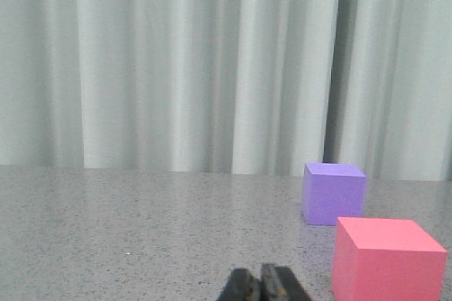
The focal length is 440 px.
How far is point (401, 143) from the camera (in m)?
0.752
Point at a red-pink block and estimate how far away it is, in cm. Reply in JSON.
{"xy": [387, 273], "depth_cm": 29.7}
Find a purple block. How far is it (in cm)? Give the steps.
Location: (333, 193)
Edges: (302, 192), (365, 196)
Apparent size = sqrt((365 - 302)^2 + (196 - 192)^2) = 63 px
Physical size ≈ 7.2 cm
Distance = focal length * physical size / apparent size = 440 * 7.2 / 63 = 50.3 cm
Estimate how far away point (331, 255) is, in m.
0.425
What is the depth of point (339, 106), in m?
0.722
